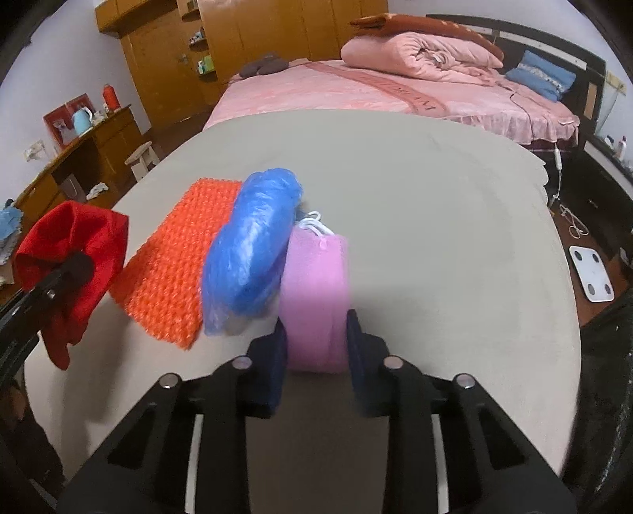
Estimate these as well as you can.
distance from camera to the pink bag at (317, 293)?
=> ~12.0 cm.
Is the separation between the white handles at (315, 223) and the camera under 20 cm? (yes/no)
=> Yes.
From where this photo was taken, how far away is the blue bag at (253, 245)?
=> ~11.3 cm.
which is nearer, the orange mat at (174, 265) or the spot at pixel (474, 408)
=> The spot at pixel (474, 408).
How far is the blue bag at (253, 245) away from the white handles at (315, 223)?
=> ~5.7 cm.
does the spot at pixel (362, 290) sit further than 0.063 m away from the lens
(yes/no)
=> Yes.
